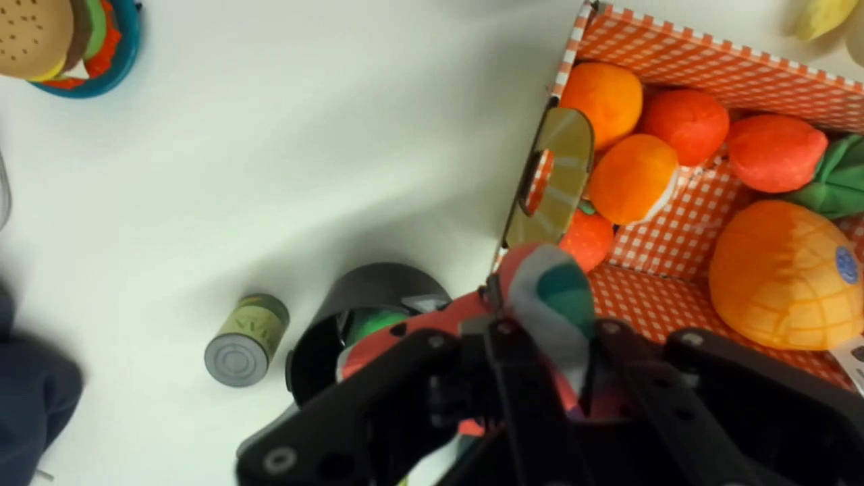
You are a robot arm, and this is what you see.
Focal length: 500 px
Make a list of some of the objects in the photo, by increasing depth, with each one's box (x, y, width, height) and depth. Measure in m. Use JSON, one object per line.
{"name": "toy hamburger", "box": [0, 0, 139, 98], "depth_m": 0.291}
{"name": "orange plush fruit", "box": [588, 134, 90, 91], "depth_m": 0.293}
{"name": "orange plush fruit", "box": [560, 62, 83, 89], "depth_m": 0.299}
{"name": "yellow pineapple plush toy", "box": [709, 200, 155, 150], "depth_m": 0.300}
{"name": "red plush fruit", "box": [642, 89, 88, 77], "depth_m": 0.305}
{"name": "red plush fruit", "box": [727, 115, 101, 78], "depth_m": 0.319}
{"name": "blue plate", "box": [31, 0, 109, 99], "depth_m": 0.325}
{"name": "red plush fruit", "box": [559, 210, 55, 63], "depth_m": 0.332}
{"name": "green toy can", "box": [205, 294, 85, 93], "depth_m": 0.345}
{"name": "dark blue cloth", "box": [0, 302, 82, 184], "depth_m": 0.377}
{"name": "red checkered cardboard box", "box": [497, 3, 367, 386], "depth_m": 0.387}

